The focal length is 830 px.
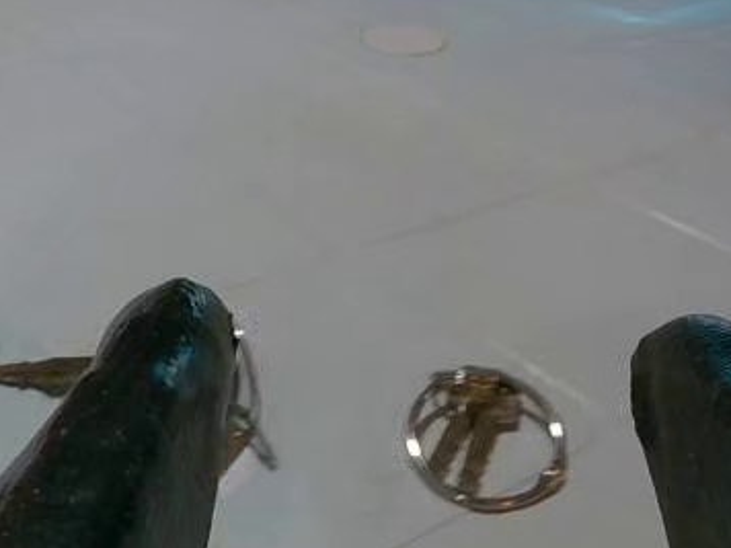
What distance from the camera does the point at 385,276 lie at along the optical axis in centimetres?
29.5

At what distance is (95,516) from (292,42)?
441mm

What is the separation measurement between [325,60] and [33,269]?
22.6 centimetres

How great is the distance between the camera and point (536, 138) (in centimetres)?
39.7

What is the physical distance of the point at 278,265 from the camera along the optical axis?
0.30 m

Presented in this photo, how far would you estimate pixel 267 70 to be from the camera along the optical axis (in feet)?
1.44

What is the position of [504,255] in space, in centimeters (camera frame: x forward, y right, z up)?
(31.3, 5.2, 0.7)

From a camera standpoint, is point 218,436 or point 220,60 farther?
point 220,60

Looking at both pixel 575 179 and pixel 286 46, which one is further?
pixel 286 46

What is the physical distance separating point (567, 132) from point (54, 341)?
262 millimetres

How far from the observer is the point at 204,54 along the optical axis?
45.1 cm

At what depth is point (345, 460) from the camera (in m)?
0.22

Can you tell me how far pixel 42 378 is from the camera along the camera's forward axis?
23.8 centimetres

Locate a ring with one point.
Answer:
(481, 434)

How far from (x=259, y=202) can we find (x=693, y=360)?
25.5 centimetres

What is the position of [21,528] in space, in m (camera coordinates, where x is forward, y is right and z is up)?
(0.059, -0.025, -0.018)

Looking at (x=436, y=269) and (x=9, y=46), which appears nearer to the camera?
(x=436, y=269)

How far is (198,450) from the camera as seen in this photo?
83mm
